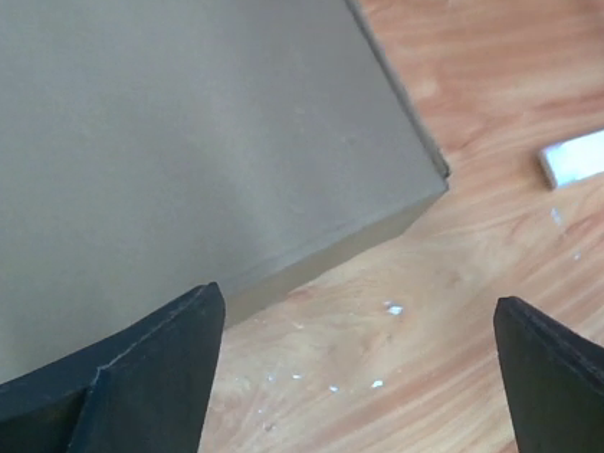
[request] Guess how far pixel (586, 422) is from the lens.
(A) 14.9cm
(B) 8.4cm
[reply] (B)
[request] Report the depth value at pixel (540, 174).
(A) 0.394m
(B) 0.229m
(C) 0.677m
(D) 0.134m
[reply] (A)
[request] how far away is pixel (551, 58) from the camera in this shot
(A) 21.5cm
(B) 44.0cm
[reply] (B)
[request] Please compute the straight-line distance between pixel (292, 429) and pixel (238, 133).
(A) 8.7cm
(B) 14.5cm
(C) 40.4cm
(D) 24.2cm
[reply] (B)
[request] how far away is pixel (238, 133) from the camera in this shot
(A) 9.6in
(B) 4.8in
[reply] (A)
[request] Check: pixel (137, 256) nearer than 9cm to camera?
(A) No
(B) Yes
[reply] (A)
